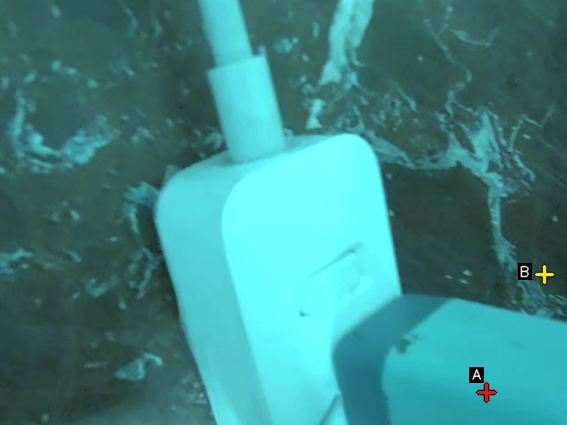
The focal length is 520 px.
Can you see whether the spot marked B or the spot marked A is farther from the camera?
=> spot marked B
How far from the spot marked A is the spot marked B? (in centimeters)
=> 12.4
